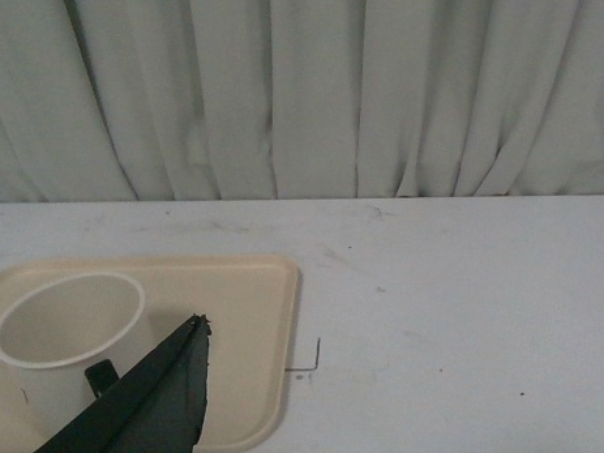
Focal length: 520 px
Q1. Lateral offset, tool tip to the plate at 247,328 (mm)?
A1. 109 millimetres left

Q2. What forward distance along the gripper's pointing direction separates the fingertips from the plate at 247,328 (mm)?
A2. roughly 271 millimetres

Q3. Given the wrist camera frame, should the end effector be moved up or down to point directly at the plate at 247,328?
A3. down

